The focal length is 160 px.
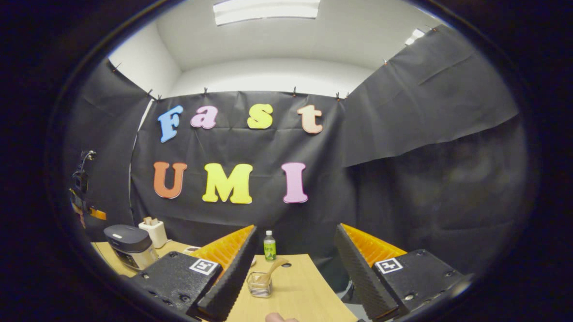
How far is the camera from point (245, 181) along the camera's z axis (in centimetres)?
103.6

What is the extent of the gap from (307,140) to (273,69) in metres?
1.26

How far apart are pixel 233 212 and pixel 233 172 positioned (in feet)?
1.01

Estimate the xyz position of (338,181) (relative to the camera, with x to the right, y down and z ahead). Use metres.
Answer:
(0.356, 0.159, 1.024)

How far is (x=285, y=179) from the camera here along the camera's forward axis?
104.4 centimetres

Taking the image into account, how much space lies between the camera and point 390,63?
2.145 feet

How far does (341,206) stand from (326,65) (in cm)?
208.1

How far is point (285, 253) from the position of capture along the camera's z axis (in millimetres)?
893

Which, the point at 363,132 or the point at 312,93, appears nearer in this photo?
the point at 363,132

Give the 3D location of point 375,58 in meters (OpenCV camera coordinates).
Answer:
(1.433, -1.967, 1.711)

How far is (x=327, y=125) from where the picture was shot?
115.7 cm

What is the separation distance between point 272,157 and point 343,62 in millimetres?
2293

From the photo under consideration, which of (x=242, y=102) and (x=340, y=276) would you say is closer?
(x=340, y=276)

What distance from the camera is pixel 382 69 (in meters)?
0.72

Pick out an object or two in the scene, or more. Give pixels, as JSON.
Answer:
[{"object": "wooden spoon", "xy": [273, 268]}, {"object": "chopstick holder", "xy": [259, 285]}]

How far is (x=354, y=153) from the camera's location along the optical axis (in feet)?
3.37

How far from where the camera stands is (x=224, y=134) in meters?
1.11

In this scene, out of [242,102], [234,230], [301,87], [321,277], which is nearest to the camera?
[321,277]
